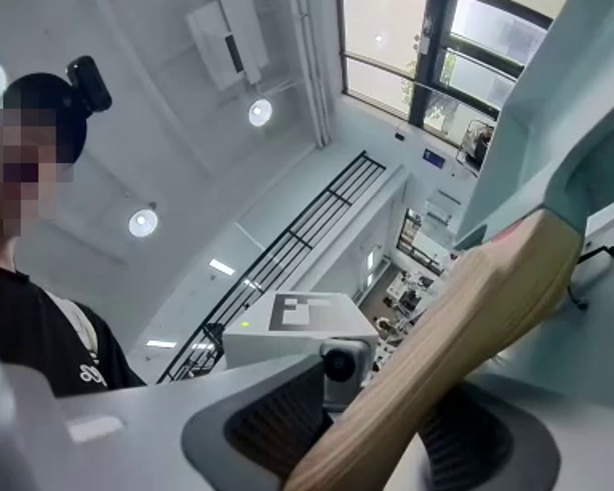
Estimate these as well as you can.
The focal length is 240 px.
### Estimate how far from the lens pixel x=453, y=165 is. Measure in m. Number only.
3.43

### For this image, determine the depth of pixel x=426, y=155. Measure in m. Number only.
3.75

### So how far away from us is pixel x=461, y=101 in this picture? Measure in m. Number only.
2.65

### Which is further off, pixel x=301, y=280 or pixel x=515, y=323?
pixel x=301, y=280

### is pixel x=218, y=119 behind pixel x=368, y=280 depth-wise
Answer yes or no.
No

### Could you work out the distance between pixel x=461, y=101 and pixel x=218, y=119? Measure in m. Number only.
4.02

